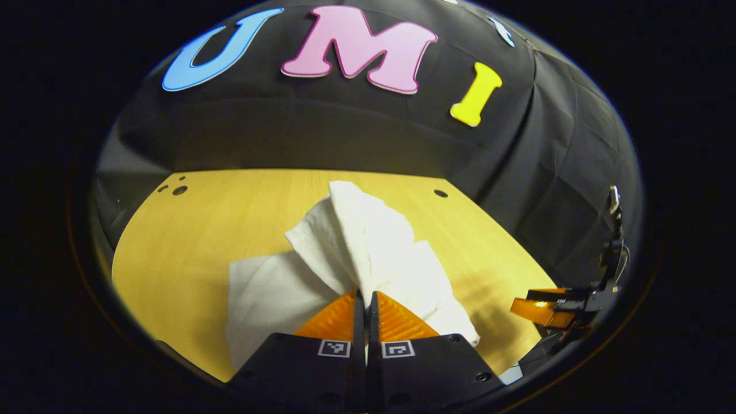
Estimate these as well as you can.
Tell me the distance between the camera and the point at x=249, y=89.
The camera is separated from the point at x=249, y=89 by 270 mm.
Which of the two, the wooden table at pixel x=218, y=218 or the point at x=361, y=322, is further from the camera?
Of the wooden table at pixel x=218, y=218 and the point at x=361, y=322, the one with the larger depth is the wooden table at pixel x=218, y=218.
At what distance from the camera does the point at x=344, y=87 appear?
The point at x=344, y=87 sits 352 mm from the camera.
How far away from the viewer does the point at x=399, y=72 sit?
The distance from the camera to the point at x=399, y=72 comes out to 339 mm.
